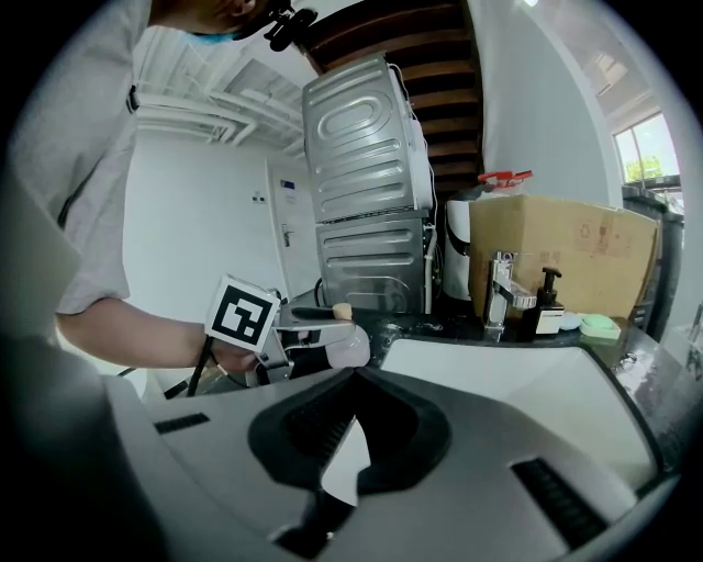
**Question:** Locate the bottle and estimate the distance from the camera (cm).
**Answer:** x=353, y=346, 26.1 centimeters

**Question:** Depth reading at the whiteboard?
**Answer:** There isn't a whiteboard in this view.

